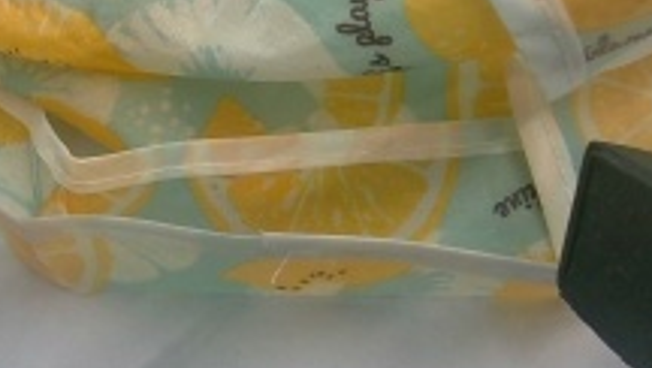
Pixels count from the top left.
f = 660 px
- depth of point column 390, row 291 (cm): 13
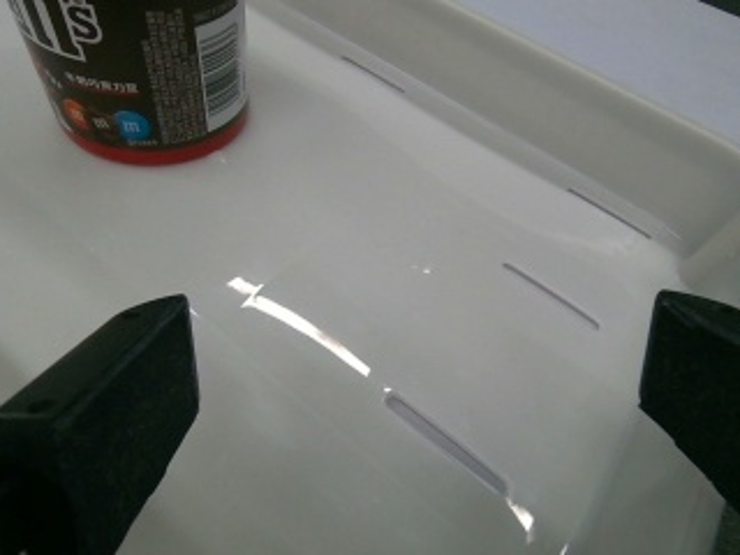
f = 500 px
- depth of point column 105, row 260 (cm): 15
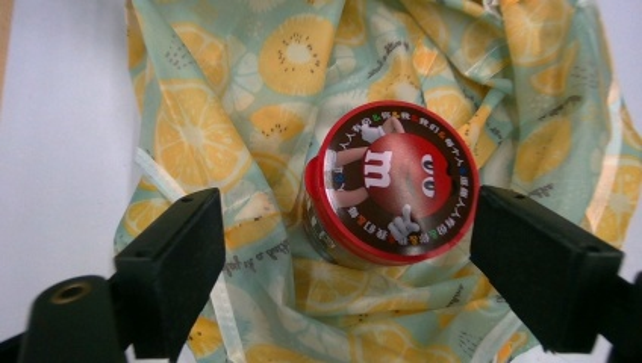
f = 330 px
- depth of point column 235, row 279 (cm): 13
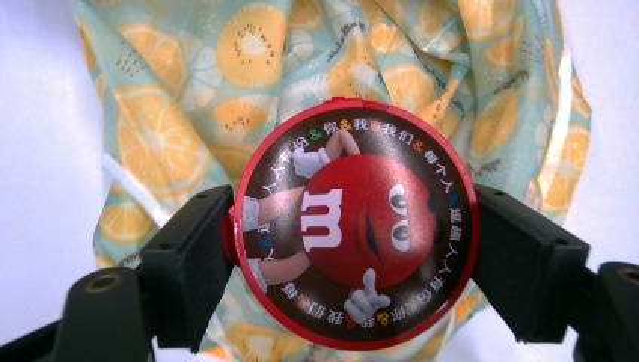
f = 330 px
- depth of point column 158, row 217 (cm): 15
